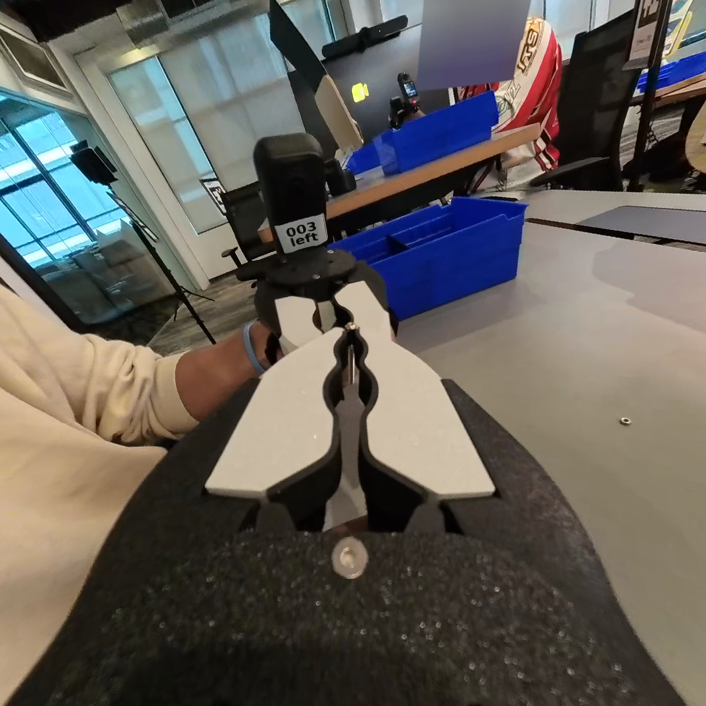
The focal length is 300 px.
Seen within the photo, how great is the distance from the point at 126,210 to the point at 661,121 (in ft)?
15.72

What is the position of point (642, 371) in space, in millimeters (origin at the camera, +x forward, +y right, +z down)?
(252, 247, 16)

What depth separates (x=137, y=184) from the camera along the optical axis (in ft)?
12.86

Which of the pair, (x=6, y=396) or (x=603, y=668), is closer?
(x=603, y=668)

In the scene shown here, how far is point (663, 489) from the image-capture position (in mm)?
182

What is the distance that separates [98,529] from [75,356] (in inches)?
8.15

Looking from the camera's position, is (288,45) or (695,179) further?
(695,179)

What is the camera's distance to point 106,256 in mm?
3845

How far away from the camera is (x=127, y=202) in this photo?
13.193ft

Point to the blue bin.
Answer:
(439, 267)

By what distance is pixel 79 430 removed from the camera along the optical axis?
33.6 centimetres

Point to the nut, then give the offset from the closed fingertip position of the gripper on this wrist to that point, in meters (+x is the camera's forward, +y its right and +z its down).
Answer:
(625, 421), offset (0.079, 0.206, 0.061)

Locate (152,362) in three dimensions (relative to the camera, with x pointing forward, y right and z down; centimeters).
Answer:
(41.6, -28.2, 1.3)

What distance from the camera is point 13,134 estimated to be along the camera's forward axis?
10.793ft

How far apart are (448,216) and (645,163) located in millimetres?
2585

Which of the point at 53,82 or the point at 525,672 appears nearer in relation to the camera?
the point at 525,672

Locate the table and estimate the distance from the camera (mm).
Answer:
[573,343], 305 mm

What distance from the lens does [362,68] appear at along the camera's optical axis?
3.11 metres

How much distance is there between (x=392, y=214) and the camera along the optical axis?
806mm

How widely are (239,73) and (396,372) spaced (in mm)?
5408
